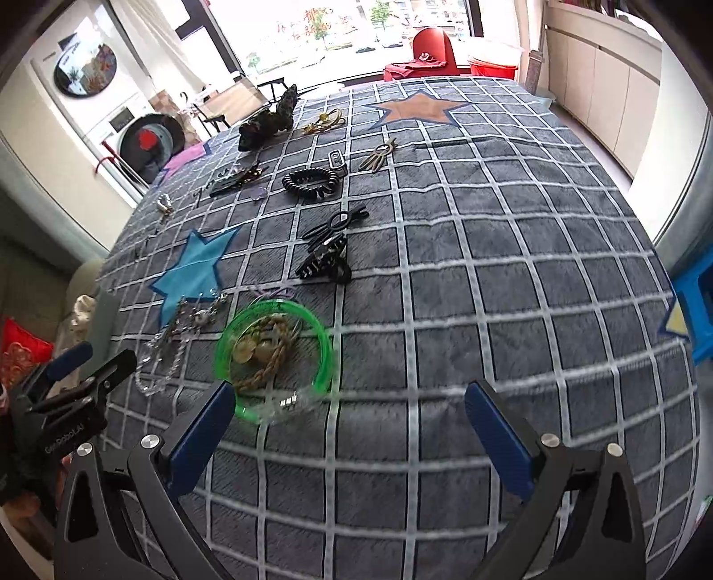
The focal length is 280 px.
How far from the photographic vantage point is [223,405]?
0.324 feet

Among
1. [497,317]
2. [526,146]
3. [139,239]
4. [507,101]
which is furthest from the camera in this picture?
[139,239]

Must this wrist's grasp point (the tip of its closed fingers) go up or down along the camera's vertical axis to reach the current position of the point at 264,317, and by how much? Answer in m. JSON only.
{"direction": "up", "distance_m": 0.028}

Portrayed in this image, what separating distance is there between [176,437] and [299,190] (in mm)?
222

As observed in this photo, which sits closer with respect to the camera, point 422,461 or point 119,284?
point 422,461

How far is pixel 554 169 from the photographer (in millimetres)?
180

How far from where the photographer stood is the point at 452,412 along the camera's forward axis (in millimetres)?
125

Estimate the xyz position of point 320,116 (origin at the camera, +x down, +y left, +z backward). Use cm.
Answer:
(-26.5, 4.0, -31.9)

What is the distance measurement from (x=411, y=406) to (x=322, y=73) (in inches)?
86.78

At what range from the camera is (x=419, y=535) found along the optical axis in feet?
0.321

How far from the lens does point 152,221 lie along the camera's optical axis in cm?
34.5

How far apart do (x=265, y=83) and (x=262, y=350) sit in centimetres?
180.7

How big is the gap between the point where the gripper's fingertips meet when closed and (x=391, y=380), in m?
0.026

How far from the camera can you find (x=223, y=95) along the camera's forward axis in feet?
3.872

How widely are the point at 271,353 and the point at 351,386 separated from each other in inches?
2.08

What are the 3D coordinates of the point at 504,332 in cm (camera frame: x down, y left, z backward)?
(1.5, -8.7, -13.6)

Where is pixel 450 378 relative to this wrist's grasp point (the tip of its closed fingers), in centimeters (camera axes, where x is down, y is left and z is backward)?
(0.2, -5.2, -0.4)

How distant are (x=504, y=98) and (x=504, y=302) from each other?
1.142 feet

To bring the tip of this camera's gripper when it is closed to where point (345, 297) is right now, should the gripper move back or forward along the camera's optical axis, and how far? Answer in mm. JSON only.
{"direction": "forward", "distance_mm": 45}

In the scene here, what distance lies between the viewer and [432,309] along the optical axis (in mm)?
154

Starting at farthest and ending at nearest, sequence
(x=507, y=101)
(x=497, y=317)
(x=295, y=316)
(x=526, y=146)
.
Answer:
(x=507, y=101), (x=526, y=146), (x=295, y=316), (x=497, y=317)

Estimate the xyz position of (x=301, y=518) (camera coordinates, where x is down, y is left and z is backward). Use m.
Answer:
(0.117, 0.026, -0.116)

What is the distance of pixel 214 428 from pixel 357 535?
3.66 inches

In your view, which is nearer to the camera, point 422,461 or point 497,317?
point 422,461

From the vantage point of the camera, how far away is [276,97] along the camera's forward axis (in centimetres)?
134.1

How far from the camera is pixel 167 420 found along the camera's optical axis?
0.167 metres

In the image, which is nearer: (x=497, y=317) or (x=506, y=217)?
(x=497, y=317)
